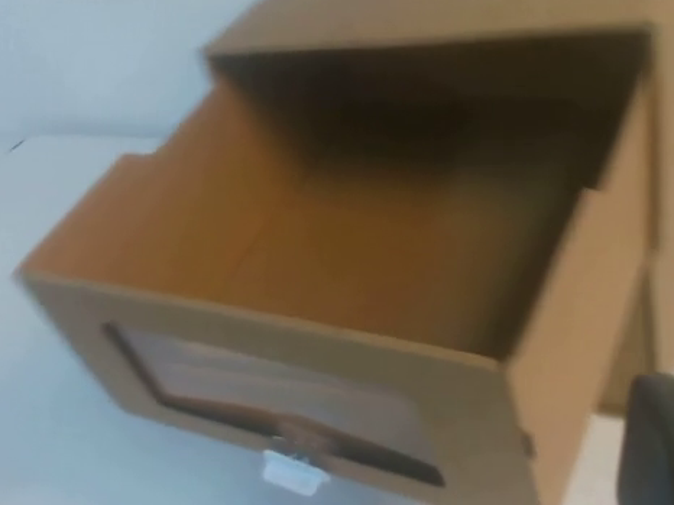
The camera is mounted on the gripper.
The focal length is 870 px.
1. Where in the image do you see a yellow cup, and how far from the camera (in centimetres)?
I can't spot any yellow cup.
2. What's the depth of the drawer near 337,245 in this frame?
Around 58.5 centimetres
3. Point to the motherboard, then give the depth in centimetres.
I can't spot any motherboard.
4. Find the depth of the point at 207,249.
Around 56.3 centimetres
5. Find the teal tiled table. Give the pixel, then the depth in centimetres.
This photo doesn't show any teal tiled table.
